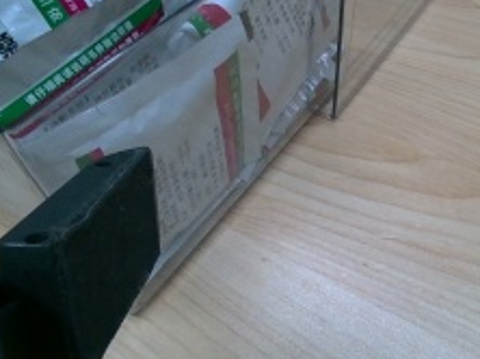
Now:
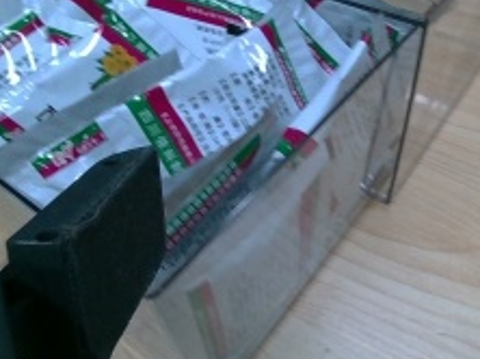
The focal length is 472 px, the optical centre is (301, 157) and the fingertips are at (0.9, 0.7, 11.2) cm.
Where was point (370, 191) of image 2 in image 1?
[313, 107]
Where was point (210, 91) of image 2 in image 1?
out of view
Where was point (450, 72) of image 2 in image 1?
[400, 0]
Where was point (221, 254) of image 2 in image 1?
[115, 119]
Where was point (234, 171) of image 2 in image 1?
[130, 33]
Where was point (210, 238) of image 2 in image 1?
[100, 101]
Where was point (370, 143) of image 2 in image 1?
[305, 43]
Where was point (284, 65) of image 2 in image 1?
out of view
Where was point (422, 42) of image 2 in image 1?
out of view
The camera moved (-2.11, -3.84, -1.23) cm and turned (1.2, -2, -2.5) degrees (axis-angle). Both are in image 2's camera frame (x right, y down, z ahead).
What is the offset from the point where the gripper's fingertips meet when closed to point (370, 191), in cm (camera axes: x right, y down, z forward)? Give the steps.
Match in image 1: (313, 107)
Lens distortion: small
Corrected for the turn = (313, 107) rotated by (-1.2, 2, 2.5) degrees = (331, 118)
Disparity in y = 118 − 191 = -73 px
Pixels from centre = 118 − 157 = -39 px
Depth = (focal length × move down − pixels from centre × move ahead) / disparity = (472 × (-3.84) − (-39) × (-1.23)) / (-73) = (-1812.48 − 47.97) / (-73) = -1860.45 / (-73) = 25.5 cm
Right of the camera = (x − centre x) × depth / focal length = (370 − 301) × 25.5 / 472 = 3.7 cm
Down from the camera = (y − centre y) × depth / focal length = (191 − 157) × 25.5 / 472 = 1.8 cm
Offset = (right, down, depth) − fingertips = (3.7, 1.8, 25.5) − (0.9, 0.7, 11.2) = (2.8, 1.1, 14.3) cm
Between the fingers? no
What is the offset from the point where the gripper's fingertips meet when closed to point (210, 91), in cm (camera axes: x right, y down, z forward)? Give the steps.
Match in image 1: out of view, so can't triangulate
Depth ≈ 16.6 cm
Right of the camera = (x − centre x) × depth / focal length = (210 − 301) × 16.6 / 472 = -3.2 cm
Down from the camera = (y − centre y) × depth / focal length = (91 − 157) × 16.6 / 472 = -2.3 cm
Offset = (right, down, depth) − fingertips = (-3.2, -2.3, 16.6) − (0.9, 0.7, 11.2) = (-4.1, -3.0, 5.4) cm
Between the fingers? no
